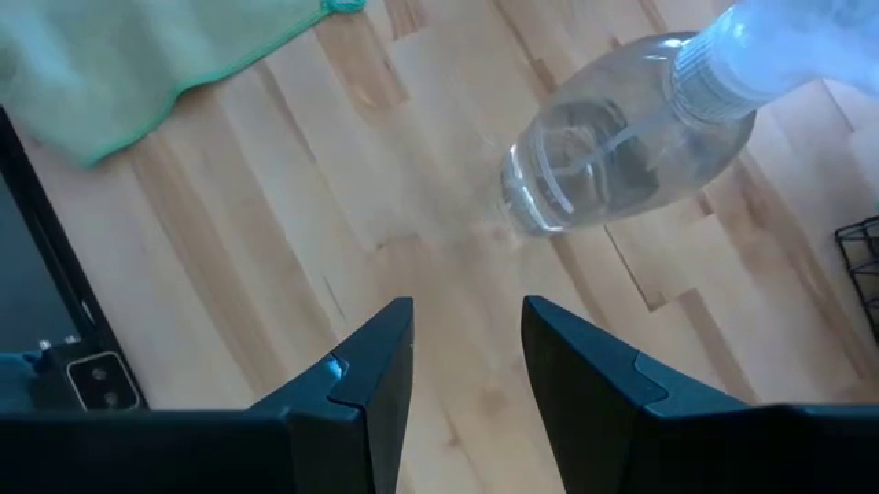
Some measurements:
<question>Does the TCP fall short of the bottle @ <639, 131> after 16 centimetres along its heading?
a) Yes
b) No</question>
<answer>b</answer>
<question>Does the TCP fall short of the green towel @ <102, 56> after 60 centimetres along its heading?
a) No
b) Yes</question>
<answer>a</answer>
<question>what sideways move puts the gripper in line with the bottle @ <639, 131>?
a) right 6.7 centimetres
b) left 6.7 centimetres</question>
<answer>a</answer>
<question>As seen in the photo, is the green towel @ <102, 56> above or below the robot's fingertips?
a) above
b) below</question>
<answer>a</answer>
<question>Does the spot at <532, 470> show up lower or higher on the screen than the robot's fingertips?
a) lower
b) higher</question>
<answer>a</answer>
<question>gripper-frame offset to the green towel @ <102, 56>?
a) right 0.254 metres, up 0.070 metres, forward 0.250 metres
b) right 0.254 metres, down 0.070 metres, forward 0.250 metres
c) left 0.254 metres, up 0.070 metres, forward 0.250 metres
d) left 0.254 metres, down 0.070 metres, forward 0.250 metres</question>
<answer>c</answer>
